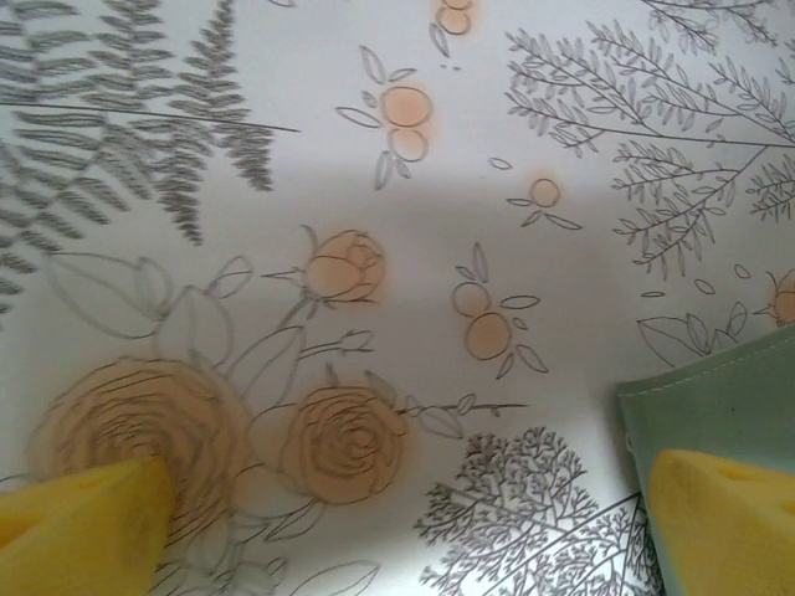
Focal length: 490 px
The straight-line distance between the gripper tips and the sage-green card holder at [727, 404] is 73mm.
